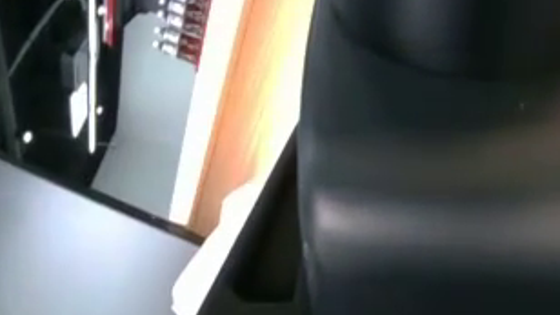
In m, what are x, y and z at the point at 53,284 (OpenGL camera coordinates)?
(-0.254, -0.147, -0.746)

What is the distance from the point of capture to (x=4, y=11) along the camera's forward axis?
4.132 meters

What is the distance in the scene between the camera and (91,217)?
686 millimetres

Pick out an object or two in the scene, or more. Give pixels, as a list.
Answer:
- dark bottle (493, 166)

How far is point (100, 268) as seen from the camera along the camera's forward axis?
73.3cm

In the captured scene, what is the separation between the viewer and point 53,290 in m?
0.751

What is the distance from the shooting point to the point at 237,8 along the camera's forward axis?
15.54 inches

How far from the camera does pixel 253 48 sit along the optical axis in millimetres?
427

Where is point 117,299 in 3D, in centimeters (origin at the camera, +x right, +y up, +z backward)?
(-18.7, -16.9, -75.8)

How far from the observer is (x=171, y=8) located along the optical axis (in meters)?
2.084

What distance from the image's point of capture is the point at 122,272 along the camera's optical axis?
728 mm
